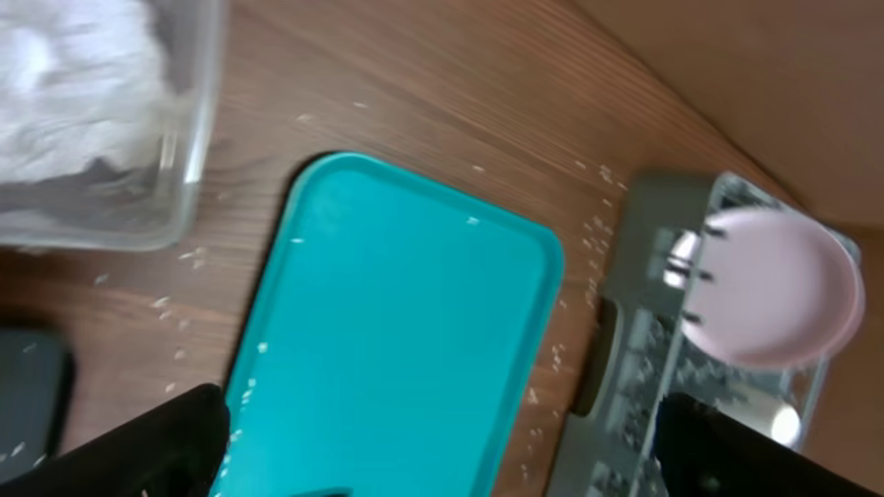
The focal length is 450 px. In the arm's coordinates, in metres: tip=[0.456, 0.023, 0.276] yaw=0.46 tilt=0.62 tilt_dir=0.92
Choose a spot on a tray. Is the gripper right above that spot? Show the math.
Tray: pixel (412, 276)
Going straight down, the gripper lands at: (235, 229)
Gap right in the image ≈ 0.145 m
Gap up in the image ≈ -0.054 m
Image right, in the arm's axes = (cos(yaw), sin(yaw)) = (cos(0.46), sin(0.46)) = (0.896, 0.444)
Image up, in the arm's axes = (-sin(yaw), cos(yaw)) = (-0.444, 0.896)
Move = gap right · image right + gap up · image up = 0.145 · (0.896, 0.444) + (-0.054) · (-0.444, 0.896) = (0.154, 0.016) m
New position = tip + move = (0.456, 0.023) + (0.154, 0.016) = (0.610, 0.039) m
Distance to move = √(0.154² + 0.016²) = 0.155 m
Lined up (within 0.02 m)? 0.155 ≥ 0.02, so no
